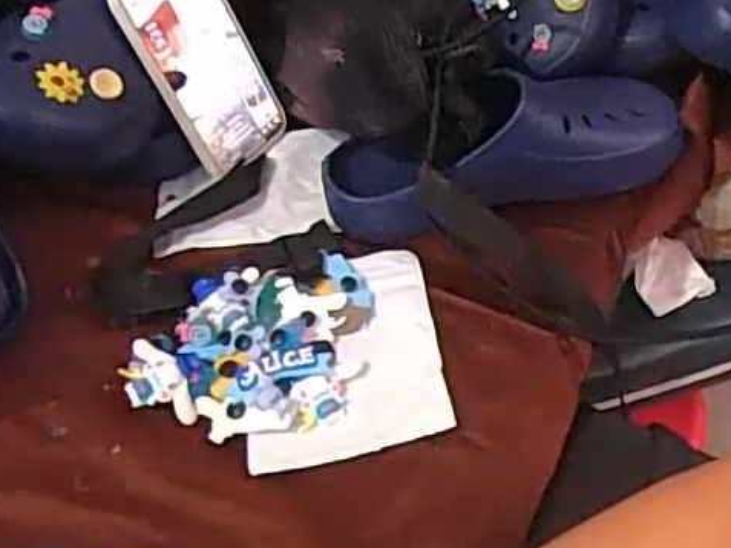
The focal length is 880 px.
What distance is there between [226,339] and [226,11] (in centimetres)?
24.6

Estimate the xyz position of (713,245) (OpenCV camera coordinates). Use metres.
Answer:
(0.319, -0.025, 0.781)

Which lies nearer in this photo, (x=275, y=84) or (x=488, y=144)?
(x=488, y=144)

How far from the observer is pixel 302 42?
64.9 centimetres

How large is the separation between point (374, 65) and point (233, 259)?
166mm

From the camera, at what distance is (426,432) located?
1.699 feet

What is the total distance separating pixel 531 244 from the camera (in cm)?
58.9

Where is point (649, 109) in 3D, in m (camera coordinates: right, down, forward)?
(0.208, -0.120, 0.619)

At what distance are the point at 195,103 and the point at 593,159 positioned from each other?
0.29 metres

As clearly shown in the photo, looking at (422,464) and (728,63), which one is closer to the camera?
(422,464)

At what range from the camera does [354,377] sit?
0.55 metres

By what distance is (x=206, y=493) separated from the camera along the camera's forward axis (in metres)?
0.52

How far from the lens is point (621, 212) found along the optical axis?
658 millimetres

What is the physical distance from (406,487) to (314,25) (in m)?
0.33

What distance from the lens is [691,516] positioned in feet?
1.29

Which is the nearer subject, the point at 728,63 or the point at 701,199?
the point at 728,63

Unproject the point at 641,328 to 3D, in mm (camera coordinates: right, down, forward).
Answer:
(235, 47, 741)

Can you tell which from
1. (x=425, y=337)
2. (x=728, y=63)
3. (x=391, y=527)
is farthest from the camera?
(x=728, y=63)

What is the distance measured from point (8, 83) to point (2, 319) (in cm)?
14.4

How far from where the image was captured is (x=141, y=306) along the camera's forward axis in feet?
1.95

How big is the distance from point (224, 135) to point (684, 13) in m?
0.37

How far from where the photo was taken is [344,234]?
0.64m

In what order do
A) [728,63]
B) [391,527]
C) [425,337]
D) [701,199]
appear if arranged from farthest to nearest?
[701,199] → [728,63] → [425,337] → [391,527]
